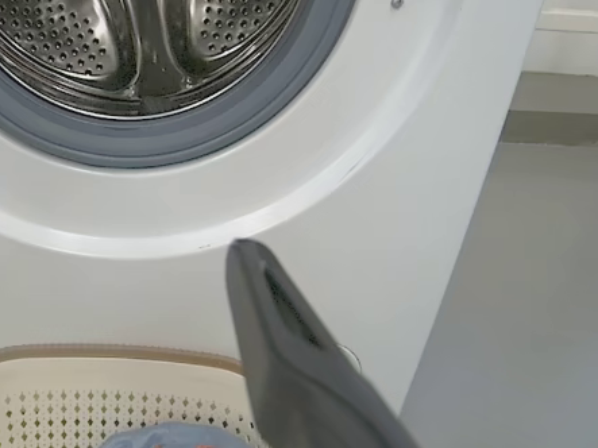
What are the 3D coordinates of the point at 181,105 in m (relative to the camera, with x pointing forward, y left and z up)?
(0.531, 0.092, 0.093)

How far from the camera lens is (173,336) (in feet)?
2.00

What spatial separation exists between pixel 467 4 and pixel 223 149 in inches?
7.97

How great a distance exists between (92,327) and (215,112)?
225 millimetres

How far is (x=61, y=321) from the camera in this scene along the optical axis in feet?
1.88

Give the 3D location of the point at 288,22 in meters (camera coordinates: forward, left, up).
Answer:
(0.507, 0.007, 0.150)

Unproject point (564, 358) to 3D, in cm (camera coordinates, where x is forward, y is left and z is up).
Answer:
(91.1, -30.0, -15.5)

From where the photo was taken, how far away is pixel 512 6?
19.76 inches

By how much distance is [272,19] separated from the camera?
1.690ft

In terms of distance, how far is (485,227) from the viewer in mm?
1153

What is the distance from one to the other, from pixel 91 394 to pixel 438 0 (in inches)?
16.78

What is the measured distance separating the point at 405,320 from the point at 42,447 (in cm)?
34.5

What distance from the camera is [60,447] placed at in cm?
59.5

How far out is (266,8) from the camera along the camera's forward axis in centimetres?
52.3

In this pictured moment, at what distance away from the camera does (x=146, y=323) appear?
0.59m

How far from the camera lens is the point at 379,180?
55.8 cm
